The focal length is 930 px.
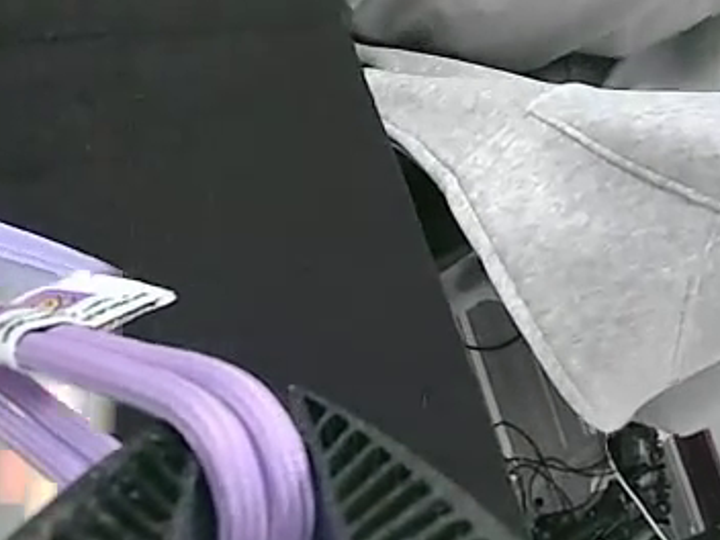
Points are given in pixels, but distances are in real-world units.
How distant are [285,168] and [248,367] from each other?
4.11 inches

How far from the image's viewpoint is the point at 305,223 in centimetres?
45.4

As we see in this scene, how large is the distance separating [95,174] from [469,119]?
9.74 inches

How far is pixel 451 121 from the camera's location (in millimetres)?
556

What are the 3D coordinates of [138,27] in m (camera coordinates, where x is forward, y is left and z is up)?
(0.424, 0.102, 0.111)

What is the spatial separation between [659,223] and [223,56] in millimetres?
260

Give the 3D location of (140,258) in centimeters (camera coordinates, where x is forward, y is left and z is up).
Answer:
(39.1, 9.3, 0.5)

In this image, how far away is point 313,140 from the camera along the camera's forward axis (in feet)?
1.551

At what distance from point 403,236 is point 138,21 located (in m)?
0.172

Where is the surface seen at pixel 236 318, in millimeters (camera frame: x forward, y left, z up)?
(414, 56, -22)

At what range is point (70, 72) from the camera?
39.6 cm

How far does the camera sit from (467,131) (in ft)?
1.806

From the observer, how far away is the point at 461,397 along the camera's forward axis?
489mm

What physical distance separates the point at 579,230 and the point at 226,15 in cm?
22.9

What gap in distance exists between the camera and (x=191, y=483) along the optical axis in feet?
0.369

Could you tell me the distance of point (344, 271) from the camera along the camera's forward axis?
1.514ft

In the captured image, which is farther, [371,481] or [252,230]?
[252,230]

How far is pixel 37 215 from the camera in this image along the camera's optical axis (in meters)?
0.368

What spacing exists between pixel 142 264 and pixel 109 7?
121 millimetres
